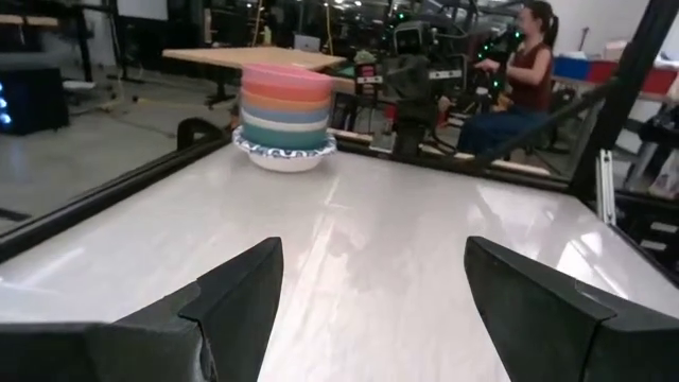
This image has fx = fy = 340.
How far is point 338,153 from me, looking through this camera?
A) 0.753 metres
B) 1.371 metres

A

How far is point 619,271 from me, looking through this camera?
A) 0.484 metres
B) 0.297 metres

A

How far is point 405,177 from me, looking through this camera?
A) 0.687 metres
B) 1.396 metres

A

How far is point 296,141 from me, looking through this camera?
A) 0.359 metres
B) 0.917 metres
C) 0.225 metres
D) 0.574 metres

D

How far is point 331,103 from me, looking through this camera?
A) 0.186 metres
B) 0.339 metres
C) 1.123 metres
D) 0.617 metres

D

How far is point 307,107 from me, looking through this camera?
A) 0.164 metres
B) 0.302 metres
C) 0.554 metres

C

